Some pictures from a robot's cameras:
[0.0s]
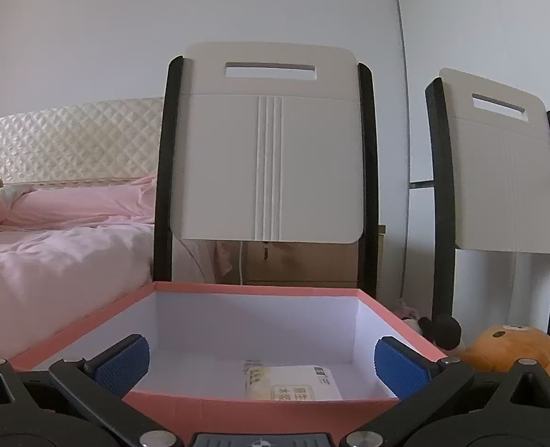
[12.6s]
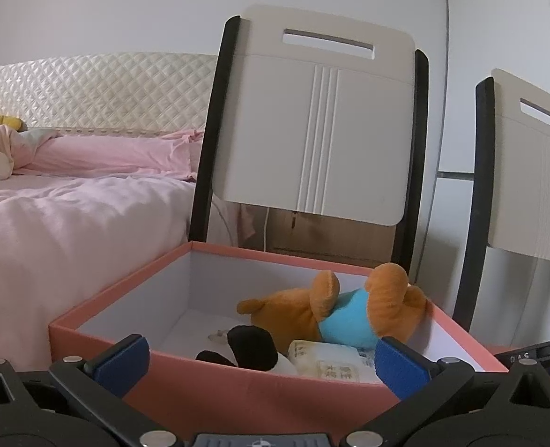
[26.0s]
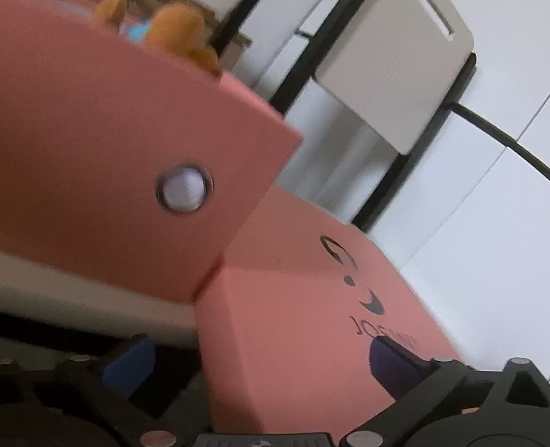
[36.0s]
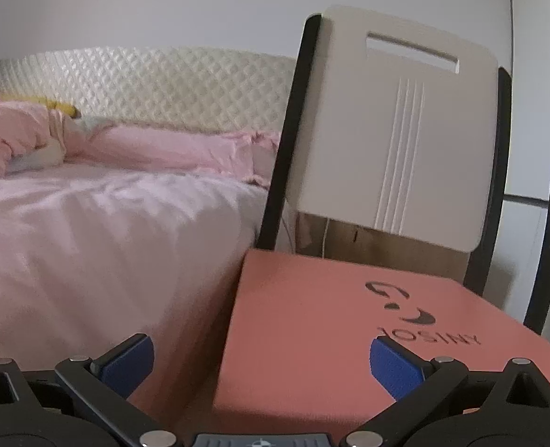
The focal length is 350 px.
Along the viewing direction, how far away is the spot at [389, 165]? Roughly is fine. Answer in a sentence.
From the viewpoint of this photo, the spot at [389, 165] is 46 cm away.
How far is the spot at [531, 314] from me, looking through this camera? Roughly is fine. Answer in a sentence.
The camera's distance to the spot at [531, 314] comes out to 44 cm.
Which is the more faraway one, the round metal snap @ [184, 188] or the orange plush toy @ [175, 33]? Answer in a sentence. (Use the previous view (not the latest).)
As for the round metal snap @ [184, 188] and the orange plush toy @ [175, 33], the farther away is the orange plush toy.
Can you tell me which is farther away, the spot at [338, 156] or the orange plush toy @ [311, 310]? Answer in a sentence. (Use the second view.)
Between the orange plush toy @ [311, 310] and the spot at [338, 156], the one that lies farther from the camera is the spot at [338, 156].
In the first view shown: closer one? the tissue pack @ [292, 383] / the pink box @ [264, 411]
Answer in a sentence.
Measured from the camera, the closer of the tissue pack @ [292, 383] and the pink box @ [264, 411] is the pink box.
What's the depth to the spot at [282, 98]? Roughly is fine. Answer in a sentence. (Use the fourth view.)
Along the camera's viewing axis, the spot at [282, 98] is 119 cm out.
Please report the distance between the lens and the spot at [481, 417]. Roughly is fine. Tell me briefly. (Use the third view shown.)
The spot at [481, 417] is at a depth of 6 cm.
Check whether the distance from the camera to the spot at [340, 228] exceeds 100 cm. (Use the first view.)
no
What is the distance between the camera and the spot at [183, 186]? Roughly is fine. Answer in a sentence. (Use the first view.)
The spot at [183, 186] has a depth from the camera of 51 cm.
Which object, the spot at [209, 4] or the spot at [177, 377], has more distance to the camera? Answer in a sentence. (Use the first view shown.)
Checking the spot at [209, 4] against the spot at [177, 377], the farther from the camera turns out to be the spot at [209, 4].
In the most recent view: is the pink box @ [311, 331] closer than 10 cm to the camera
no
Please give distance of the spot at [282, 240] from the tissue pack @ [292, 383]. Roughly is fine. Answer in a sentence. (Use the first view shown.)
Measured in 3D, the distance from the spot at [282, 240] to the tissue pack @ [292, 383] is 25 cm.
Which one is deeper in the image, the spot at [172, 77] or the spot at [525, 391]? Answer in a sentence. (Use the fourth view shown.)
Given the spot at [525, 391] and the spot at [172, 77], the farther one from the lens is the spot at [172, 77].
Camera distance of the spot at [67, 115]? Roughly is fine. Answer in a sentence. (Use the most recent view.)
The camera is separated from the spot at [67, 115] by 78 cm.
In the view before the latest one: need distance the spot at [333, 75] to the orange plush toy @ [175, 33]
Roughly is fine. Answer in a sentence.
The orange plush toy @ [175, 33] lies at a distance from the spot at [333, 75] of about 34 cm.
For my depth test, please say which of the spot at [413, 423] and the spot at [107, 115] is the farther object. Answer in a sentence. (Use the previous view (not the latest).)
Between the spot at [413, 423] and the spot at [107, 115], the greater distance from the camera belongs to the spot at [107, 115].
